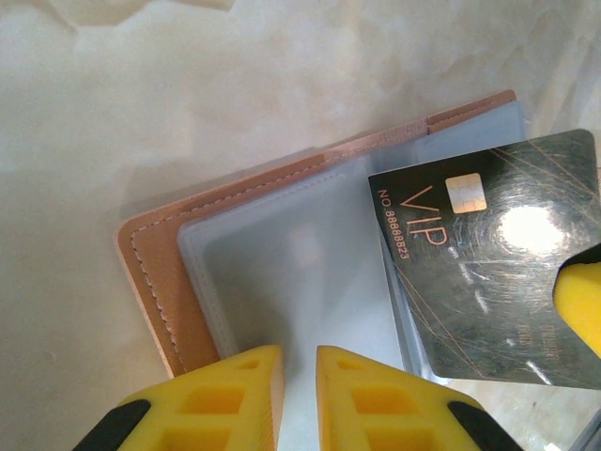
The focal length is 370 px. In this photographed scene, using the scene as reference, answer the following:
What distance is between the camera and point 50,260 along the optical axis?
74 millimetres

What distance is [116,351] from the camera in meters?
0.08

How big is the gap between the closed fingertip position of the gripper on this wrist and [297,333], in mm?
11

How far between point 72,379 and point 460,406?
0.256 ft

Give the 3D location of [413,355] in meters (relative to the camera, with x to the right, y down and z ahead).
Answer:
(0.042, 0.045, 0.130)

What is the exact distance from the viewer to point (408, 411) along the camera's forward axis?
6.8 cm

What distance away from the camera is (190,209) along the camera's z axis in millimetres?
87

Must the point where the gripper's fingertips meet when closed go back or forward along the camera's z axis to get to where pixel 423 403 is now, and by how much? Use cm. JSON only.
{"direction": "back", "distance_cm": 3.0}

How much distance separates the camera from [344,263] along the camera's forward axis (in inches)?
4.31

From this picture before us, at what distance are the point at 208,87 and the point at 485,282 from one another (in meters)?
0.09

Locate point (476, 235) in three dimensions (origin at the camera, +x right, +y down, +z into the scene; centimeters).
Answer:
(4.9, 0.2, 9.8)

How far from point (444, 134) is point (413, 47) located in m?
0.03

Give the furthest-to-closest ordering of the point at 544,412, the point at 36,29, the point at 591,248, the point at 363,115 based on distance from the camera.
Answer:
1. the point at 544,412
2. the point at 363,115
3. the point at 591,248
4. the point at 36,29

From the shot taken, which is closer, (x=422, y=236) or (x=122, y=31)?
(x=122, y=31)

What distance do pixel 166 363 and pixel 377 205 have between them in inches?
2.80

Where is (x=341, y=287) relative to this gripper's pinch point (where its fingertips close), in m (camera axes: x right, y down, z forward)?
(0.013, -0.017, 0.016)

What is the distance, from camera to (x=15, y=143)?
69 mm

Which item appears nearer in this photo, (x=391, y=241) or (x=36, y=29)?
(x=36, y=29)

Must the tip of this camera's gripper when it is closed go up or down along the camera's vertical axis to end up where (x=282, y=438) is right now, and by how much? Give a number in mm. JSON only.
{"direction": "down", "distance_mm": 26}

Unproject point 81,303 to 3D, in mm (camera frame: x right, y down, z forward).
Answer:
(-45, 16, 78)

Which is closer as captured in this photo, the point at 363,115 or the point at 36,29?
the point at 36,29

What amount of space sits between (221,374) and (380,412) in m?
0.03

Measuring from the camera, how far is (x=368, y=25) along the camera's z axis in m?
0.11

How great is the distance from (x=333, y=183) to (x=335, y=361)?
4.9 cm

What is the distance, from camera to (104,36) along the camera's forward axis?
0.07 meters

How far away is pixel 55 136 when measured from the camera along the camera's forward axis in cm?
7.2

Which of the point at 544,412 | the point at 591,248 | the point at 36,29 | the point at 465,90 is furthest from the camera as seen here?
the point at 544,412
